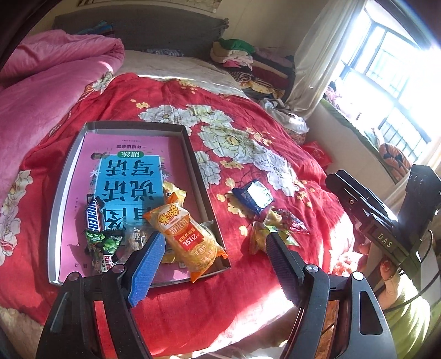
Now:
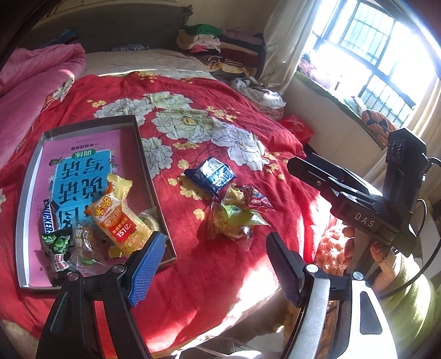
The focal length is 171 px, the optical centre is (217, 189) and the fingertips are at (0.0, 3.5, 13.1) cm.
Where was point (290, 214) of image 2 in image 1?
[315, 238]
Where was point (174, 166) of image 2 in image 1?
[222, 183]
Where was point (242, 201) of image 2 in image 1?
[280, 223]
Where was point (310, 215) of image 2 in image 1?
[329, 241]
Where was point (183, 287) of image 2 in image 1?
[227, 294]
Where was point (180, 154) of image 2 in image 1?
[227, 172]
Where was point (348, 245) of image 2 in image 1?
[361, 261]
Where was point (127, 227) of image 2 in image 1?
[194, 237]
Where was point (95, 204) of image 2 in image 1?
[160, 211]
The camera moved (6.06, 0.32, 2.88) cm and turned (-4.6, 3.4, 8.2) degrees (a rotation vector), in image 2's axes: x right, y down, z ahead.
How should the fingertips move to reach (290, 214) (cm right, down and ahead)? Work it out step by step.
In image 1: (315, 238)
Lens distortion: too large to triangulate
Depth by eye: about 28.4 cm
Right of the camera: about 13.2 cm
Down from the camera: about 4.6 cm
From the fingertips = (right, down, depth) - fingertips = (13.2, 4.6, 28.4) - (0.0, 3.5, 13.1) = (13.2, 1.1, 15.3) cm
Between the fingers? no
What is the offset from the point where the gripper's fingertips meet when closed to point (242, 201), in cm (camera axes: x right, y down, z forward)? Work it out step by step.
In image 1: (280, 223)
Lens distortion: too large to triangulate
Depth by eye: about 25.7 cm
Right of the camera: about 3.9 cm
Down from the camera: about 1.9 cm
From the fingertips = (right, down, depth) - fingertips = (3.9, 1.9, 25.7) - (0.0, 3.5, 13.1) = (3.9, -1.6, 12.6) cm
Between the fingers? no
